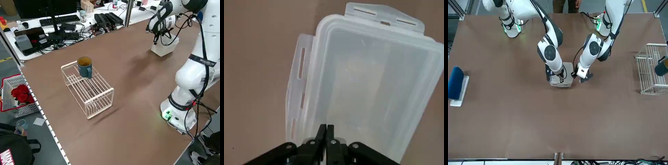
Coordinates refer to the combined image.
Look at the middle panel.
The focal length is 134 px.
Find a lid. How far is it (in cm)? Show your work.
Position in the image: (368, 79)
Edge pixels: (292, 67), (433, 91)
Size in pixels = √((433 - 292)² + (91 - 67)²) = 143 px
Real size ≈ 27.6 cm
Depth = focal length × real size / size in pixels = 134 × 27.6 / 143 = 25.9 cm
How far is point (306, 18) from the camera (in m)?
0.241
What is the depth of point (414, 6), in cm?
24.4
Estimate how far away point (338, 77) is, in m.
0.270
